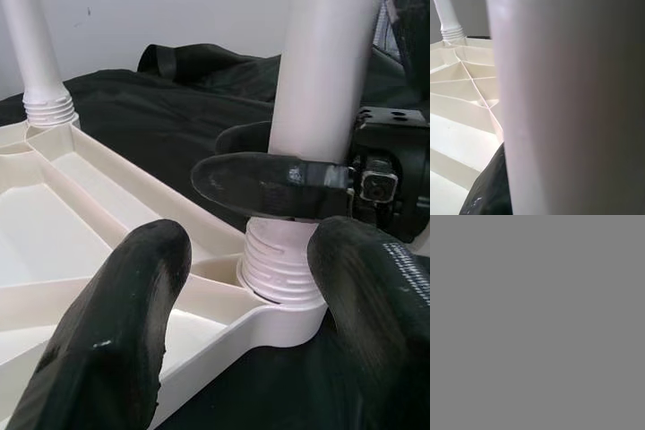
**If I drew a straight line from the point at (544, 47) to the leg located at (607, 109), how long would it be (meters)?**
The point at (544, 47) and the leg located at (607, 109) are 0.018 m apart.

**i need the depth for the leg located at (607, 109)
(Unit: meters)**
The leg located at (607, 109) lies at roughly 0.048 m from the camera.

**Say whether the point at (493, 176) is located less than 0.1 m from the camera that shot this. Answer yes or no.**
yes

